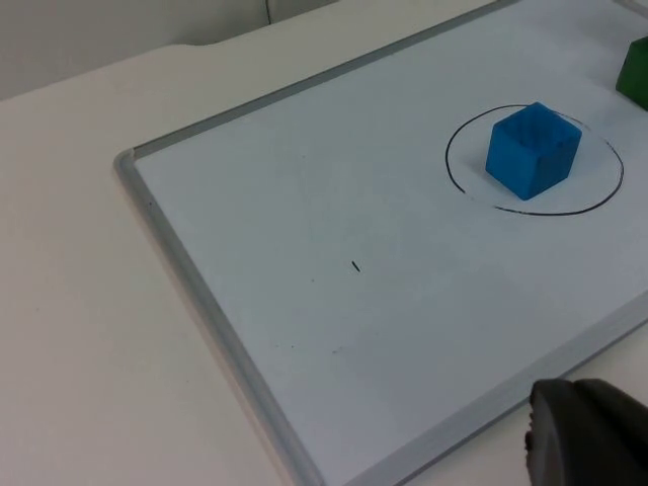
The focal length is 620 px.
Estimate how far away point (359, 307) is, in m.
0.462
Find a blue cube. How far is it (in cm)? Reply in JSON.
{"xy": [533, 150], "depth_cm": 48.3}
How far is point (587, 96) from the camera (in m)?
0.605
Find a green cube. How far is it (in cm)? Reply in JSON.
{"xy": [634, 69], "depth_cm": 57.7}
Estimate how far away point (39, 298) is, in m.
0.488
